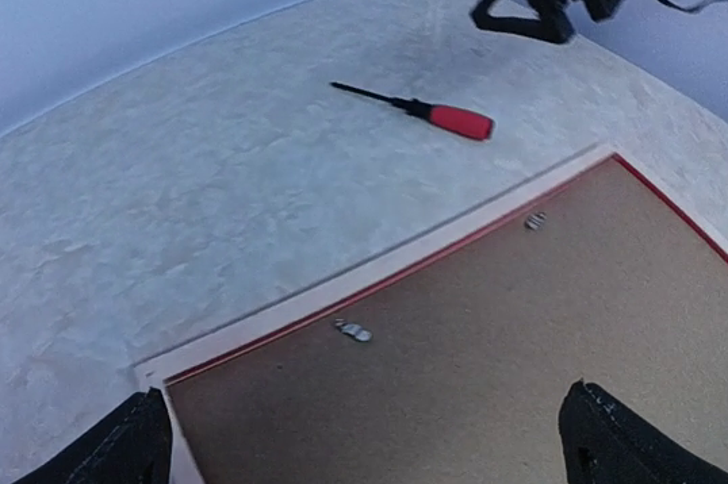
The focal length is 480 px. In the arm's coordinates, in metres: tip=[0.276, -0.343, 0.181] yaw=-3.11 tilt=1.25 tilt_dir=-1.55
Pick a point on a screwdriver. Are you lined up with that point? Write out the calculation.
Screwdriver: pixel (470, 123)
Where the gripper would land if lowered straight down: below the picture
Offset right in the picture ≈ 0.105 m
Offset up in the picture ≈ 0.304 m
Picture right, in the arm's axes = (cos(yaw), sin(yaw)) = (cos(-3.11), sin(-3.11)) = (-1.000, -0.032)
Picture up, in the arm's axes = (-sin(yaw), cos(yaw)) = (0.032, -1.000)
Move = offset right × picture right + offset up × picture up = 0.105 × (-1.000, -0.032) + 0.304 × (0.032, -1.000) = (-0.095, -0.307) m
Target = tip + move = (0.276, -0.343) + (-0.095, -0.307) = (0.181, -0.650) m
Length of the move = √((-0.095)² + (-0.307)²) = 0.321 m
Lined up (within 0.02 m)? 0.321 ≥ 0.02, so no
